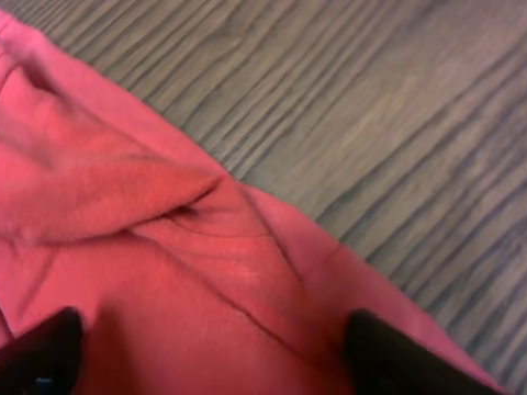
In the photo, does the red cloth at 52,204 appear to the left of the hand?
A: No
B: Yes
B: Yes
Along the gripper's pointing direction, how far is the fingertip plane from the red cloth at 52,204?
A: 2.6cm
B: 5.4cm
A: 2.6cm
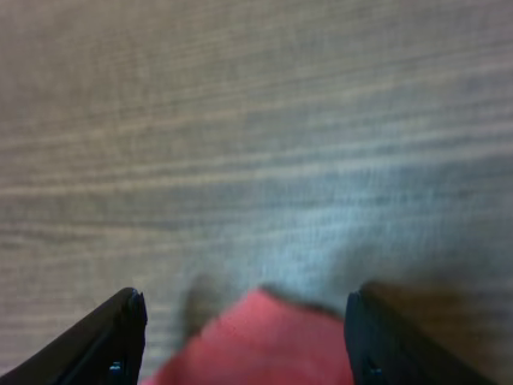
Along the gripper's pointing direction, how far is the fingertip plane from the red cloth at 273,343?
0.5cm
